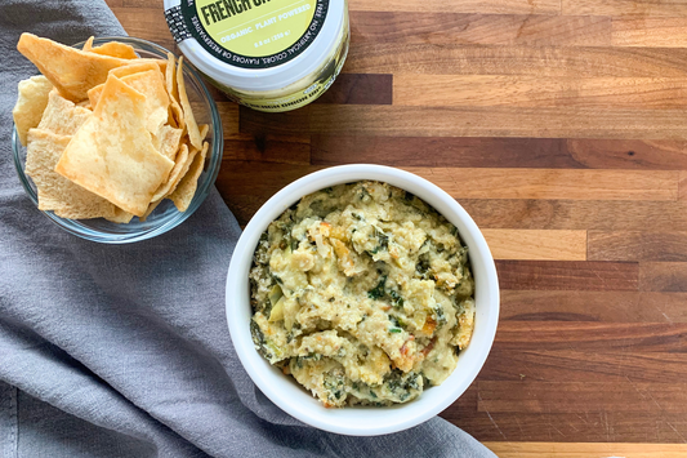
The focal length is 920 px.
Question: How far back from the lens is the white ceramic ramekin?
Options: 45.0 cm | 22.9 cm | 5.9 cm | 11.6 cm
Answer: 45.0 cm

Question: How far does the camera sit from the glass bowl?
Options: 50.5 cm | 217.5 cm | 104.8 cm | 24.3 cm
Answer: 50.5 cm

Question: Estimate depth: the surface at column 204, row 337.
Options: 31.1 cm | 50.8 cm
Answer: 50.8 cm

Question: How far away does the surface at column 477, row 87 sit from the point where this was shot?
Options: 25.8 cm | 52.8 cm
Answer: 52.8 cm

